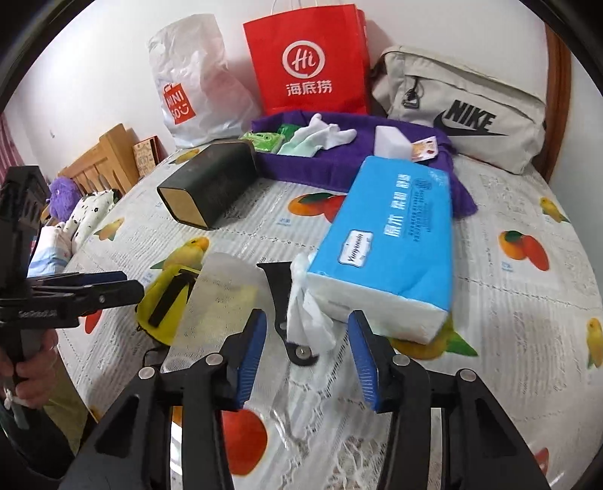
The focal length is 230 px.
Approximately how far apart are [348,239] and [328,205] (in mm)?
127

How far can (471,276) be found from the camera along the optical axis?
17.3 centimetres

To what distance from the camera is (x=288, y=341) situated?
157 millimetres

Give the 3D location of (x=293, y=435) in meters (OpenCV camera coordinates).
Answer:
(-0.008, 0.117, 0.117)

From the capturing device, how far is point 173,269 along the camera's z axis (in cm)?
19.1

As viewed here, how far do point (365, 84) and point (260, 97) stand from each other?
0.803 feet

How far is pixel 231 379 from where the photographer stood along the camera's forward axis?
7.0 cm

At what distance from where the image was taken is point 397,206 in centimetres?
15.6

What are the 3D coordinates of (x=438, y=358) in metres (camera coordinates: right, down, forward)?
(0.095, 0.074, 0.136)

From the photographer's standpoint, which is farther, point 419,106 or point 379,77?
point 379,77

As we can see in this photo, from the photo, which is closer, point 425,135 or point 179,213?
point 179,213

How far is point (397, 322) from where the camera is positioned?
0.134 meters

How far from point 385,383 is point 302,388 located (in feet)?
0.304

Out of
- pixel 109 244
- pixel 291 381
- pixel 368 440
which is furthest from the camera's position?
pixel 109 244

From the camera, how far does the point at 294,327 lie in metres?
0.149

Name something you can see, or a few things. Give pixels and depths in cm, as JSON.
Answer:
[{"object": "blue plastic-wrapped tissue pack", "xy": [392, 248], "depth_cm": 13.3}, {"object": "white sponge block", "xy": [392, 144], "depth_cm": 23.8}]

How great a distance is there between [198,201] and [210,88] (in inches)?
12.56

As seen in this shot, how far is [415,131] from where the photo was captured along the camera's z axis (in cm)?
33.3
